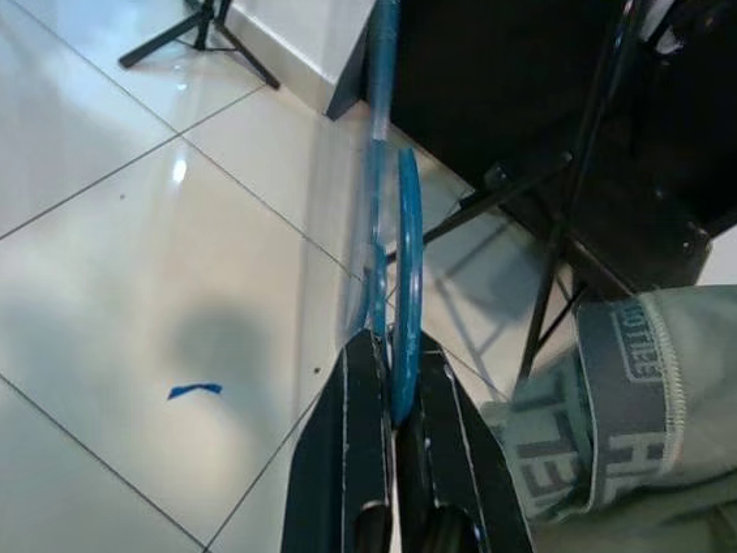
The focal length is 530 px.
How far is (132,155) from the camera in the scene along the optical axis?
40.63 inches

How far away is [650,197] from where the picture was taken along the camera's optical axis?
95.8 cm

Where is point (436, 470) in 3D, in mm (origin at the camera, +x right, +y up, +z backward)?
(9, -25, -71)

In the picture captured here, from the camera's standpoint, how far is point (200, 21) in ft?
4.13

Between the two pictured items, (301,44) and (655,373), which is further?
(301,44)

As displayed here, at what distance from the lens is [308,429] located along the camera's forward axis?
0.08 m

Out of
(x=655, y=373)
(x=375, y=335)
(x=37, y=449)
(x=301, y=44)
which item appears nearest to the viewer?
(x=375, y=335)

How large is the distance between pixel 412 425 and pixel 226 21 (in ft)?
4.74

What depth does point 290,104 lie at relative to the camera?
128.7 cm

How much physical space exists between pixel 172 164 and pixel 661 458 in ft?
3.39

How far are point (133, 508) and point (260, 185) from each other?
0.65 meters

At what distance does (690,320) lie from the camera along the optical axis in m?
0.22

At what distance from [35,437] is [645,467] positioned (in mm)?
786

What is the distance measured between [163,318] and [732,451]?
82.5cm

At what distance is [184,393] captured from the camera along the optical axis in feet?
2.74

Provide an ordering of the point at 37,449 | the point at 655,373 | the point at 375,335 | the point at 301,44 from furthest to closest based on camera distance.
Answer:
the point at 301,44, the point at 37,449, the point at 655,373, the point at 375,335

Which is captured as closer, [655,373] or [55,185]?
[655,373]

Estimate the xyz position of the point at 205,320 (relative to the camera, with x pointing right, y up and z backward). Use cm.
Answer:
(-27.9, -7.5, -90.9)

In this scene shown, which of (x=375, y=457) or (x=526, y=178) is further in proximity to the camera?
(x=526, y=178)

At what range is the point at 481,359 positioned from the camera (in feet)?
3.65

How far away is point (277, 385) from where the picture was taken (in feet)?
2.95

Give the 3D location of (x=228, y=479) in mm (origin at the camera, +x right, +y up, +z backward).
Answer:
(-210, -304, -799)

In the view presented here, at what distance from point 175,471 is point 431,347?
0.80m
